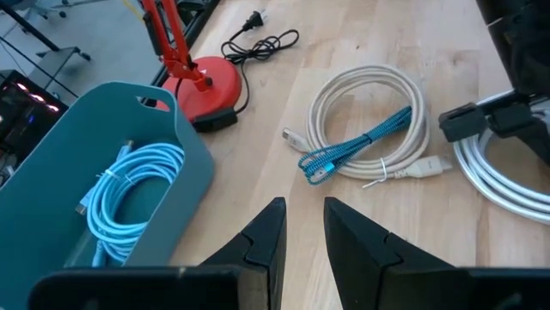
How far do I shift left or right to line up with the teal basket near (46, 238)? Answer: left 31.3cm
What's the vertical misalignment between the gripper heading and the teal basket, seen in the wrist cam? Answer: down 16.6cm
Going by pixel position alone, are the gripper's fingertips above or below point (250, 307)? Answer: above
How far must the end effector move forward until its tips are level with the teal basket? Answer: 20.6cm
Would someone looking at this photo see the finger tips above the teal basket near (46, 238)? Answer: yes
